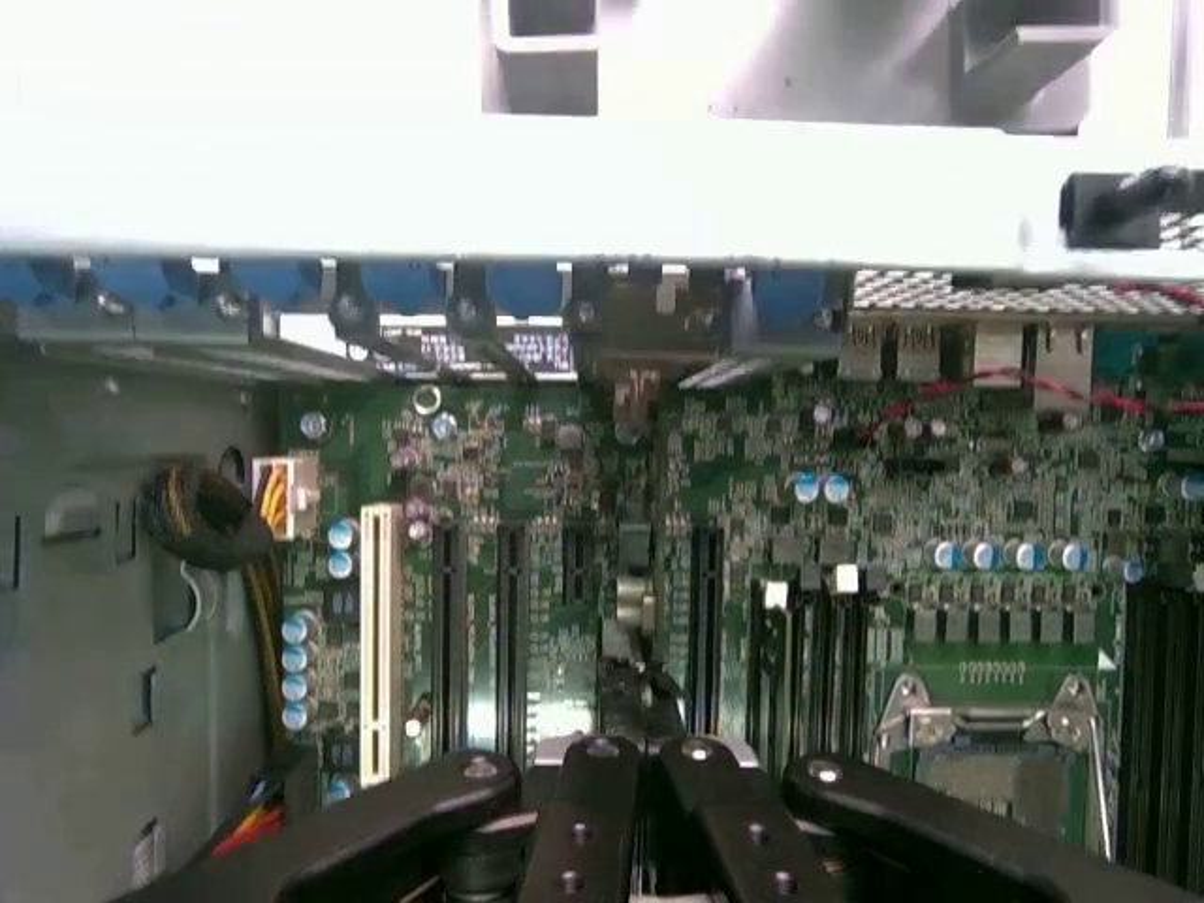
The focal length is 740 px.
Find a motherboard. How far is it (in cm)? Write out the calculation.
Location: (900, 563)
Opposite edges: (286, 591), (1139, 591)
Apparent span = 1139 − 286 = 853 px
True span ≈ 27.5 cm
Distance = focal length × true span / apparent span = 740 × 27.5 / 853 = 23.9 cm
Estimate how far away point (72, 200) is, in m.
0.08
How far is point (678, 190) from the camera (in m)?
0.09
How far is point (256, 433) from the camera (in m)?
0.23
